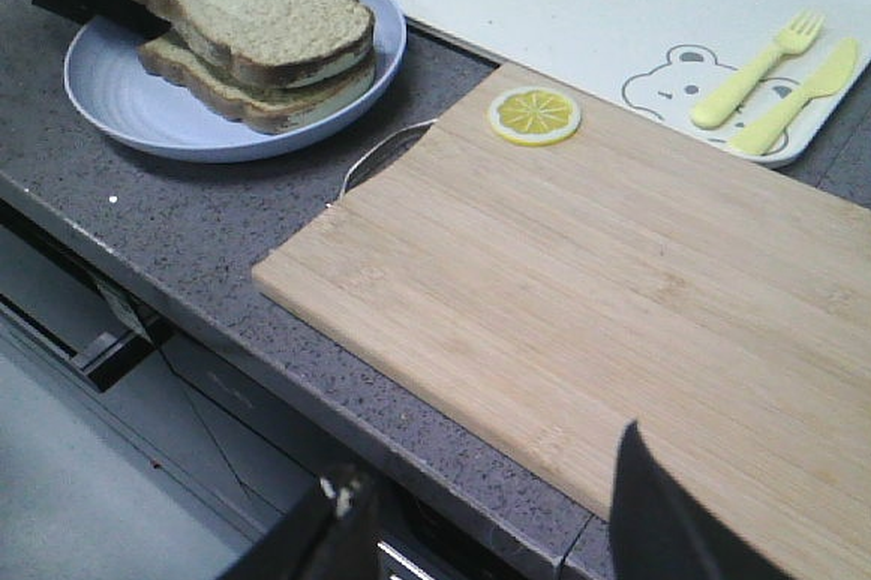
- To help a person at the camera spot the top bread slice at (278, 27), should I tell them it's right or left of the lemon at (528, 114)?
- left
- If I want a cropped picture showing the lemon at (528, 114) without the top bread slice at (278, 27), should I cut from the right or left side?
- left
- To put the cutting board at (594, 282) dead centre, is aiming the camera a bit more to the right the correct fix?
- yes
